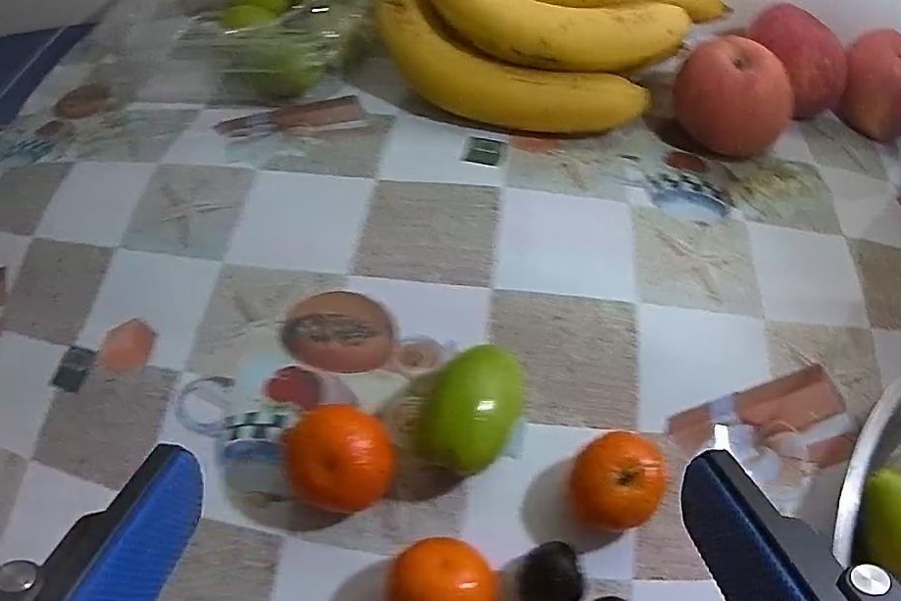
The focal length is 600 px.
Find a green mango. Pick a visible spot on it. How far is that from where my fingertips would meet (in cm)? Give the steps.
Where the fingertips would meet: pixel (435, 432), depth: about 13.1 cm
Green mango: pixel (473, 406), depth: about 20.9 cm
Forward = object depth - fingertip depth = 20.9 - 13.1 = 7.8 cm
Right of the fingertips: about 1.3 cm
Down from the fingertips: about 1.1 cm
Total distance = sqrt(forward^2 + right^2 + down^2) = sqrt(7.8^2 + 1.3^2 + 1.1^2) = 8.0 cm
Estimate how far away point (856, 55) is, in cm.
32.5
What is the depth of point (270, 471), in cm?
22.8
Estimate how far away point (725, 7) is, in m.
0.33
